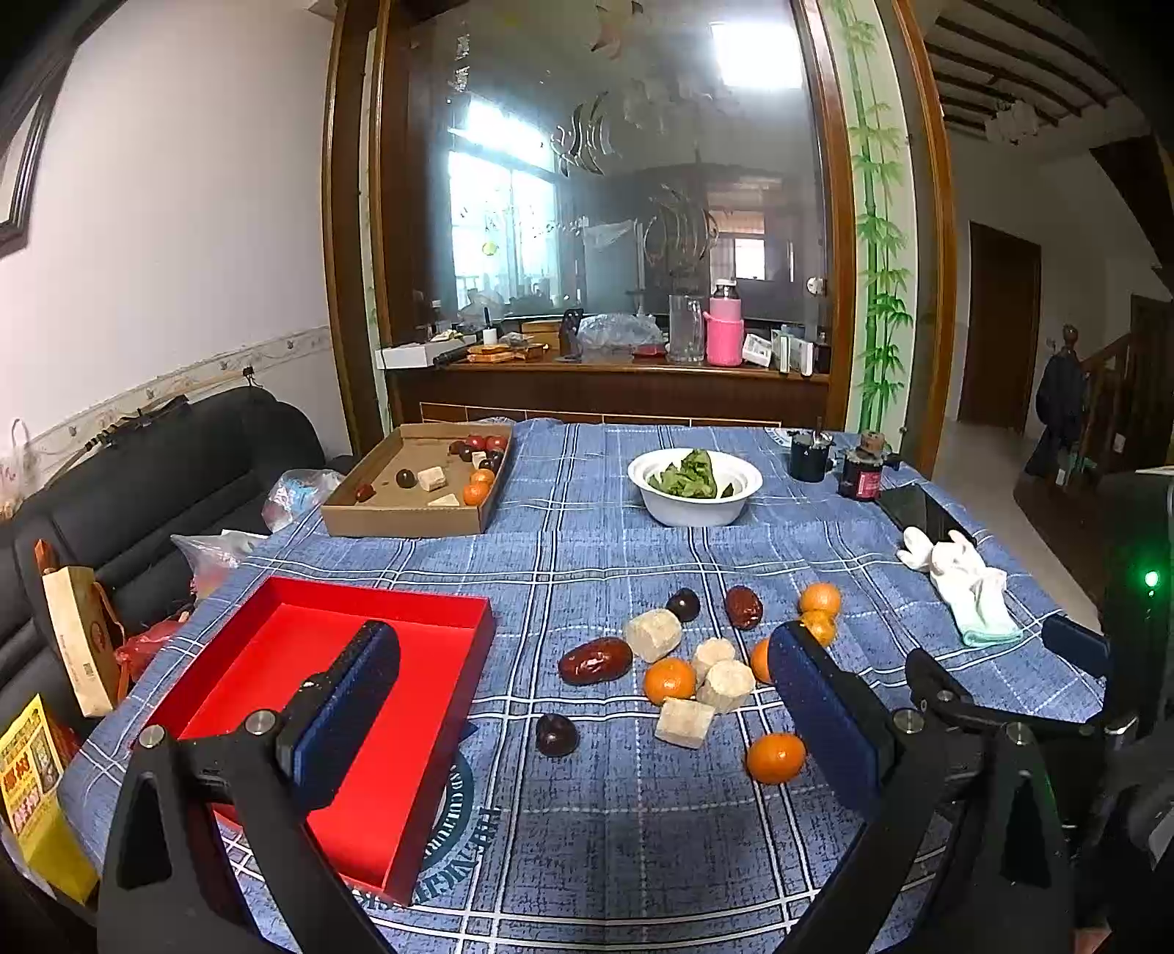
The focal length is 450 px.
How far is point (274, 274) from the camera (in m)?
1.192
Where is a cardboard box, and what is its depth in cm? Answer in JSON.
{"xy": [397, 511], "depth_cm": 47.0}
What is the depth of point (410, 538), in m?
0.483
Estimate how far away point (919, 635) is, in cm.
29.3
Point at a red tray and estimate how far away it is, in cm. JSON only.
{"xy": [287, 634], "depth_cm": 33.0}
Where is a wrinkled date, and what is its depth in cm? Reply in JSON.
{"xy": [601, 660], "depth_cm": 29.2}
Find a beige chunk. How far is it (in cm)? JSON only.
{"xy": [682, 723], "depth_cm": 23.9}
